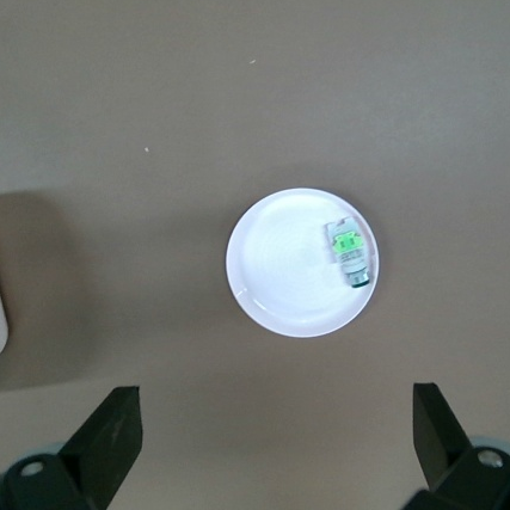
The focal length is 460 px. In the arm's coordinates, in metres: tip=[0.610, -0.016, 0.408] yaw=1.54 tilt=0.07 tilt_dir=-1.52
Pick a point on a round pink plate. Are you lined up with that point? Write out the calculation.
Round pink plate: at (281, 264)
Where the gripper would land: (317, 233)
Gap right in the image ~ -0.045 m
Gap up in the image ~ -0.038 m
Image right, in the arm's axes = (cos(yaw), sin(yaw)) = (cos(1.54), sin(1.54)) = (0.031, 1.000)
Image up, in the arm's axes = (-sin(yaw), cos(yaw)) = (-1.000, 0.031)
Move = gap right * image right + gap up * image up = -0.045 * (0.031, 1.000) + (-0.038) * (-1.000, 0.031) = (0.037, -0.046) m
New position = tip + move = (0.610, -0.016) + (0.037, -0.046) = (0.647, -0.062) m
Length of the move = sqrt(0.037**2 + (-0.046)**2) = 0.059 m
Lined up (within 0.02 m)? 0.059 >= 0.02, so no
